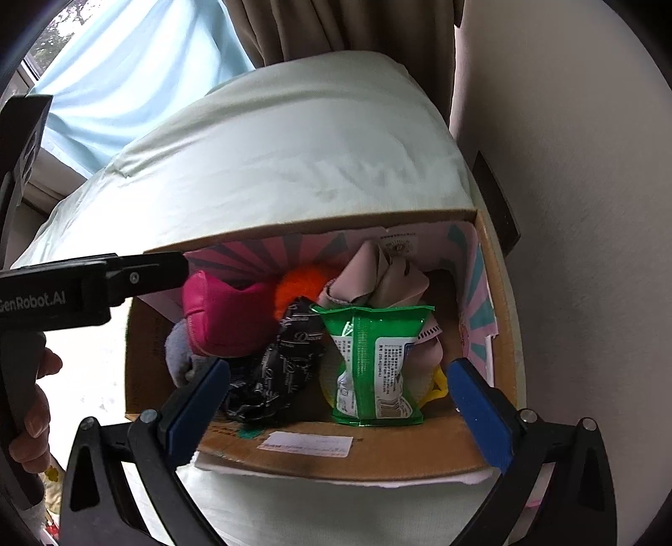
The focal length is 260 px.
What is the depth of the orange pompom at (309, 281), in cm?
21.4
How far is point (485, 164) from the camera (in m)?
0.466
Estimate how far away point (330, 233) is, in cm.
17.6
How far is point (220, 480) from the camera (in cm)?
20.9
